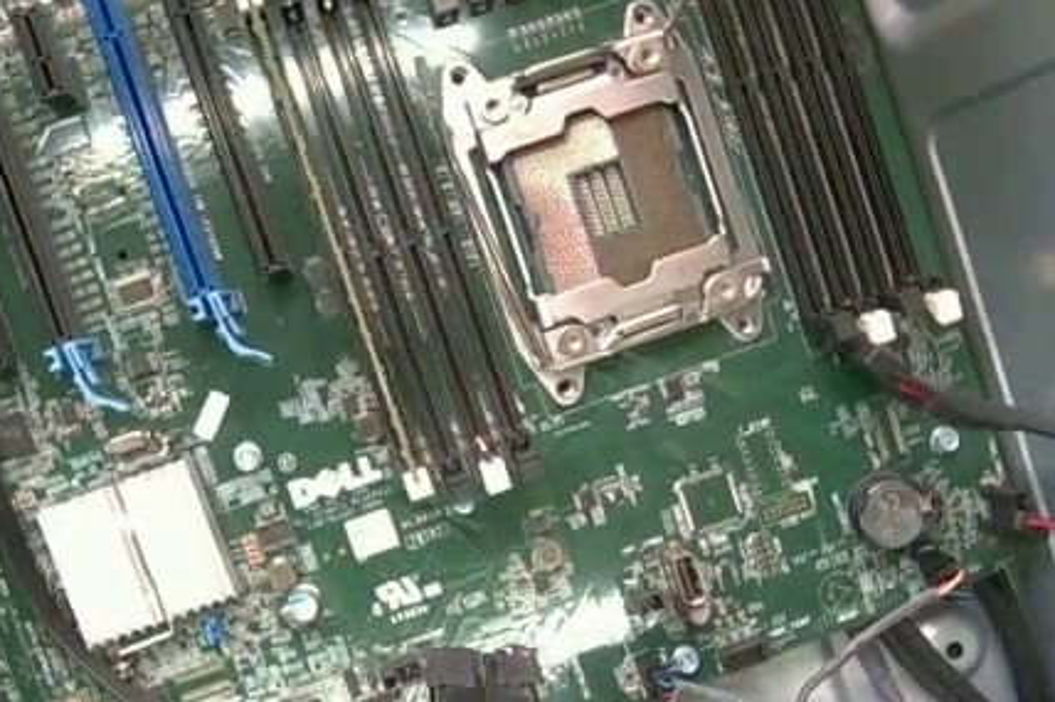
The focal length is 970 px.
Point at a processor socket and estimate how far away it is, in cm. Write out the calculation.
Position in the image: (610, 213)
Endpoints: (555, 62), (652, 338)
Size in pixels = sqrt((652 - 555)^2 + (338 - 62)^2) = 293 px
Physical size ≈ 8.3 cm
Distance = focal length * physical size / size in pixels = 970 * 8.3 / 293 = 27.5 cm
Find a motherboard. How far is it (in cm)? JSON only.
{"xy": [407, 250], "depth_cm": 27.4}
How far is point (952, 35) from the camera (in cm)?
25.4
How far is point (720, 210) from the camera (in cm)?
28.0
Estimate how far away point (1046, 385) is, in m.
0.27
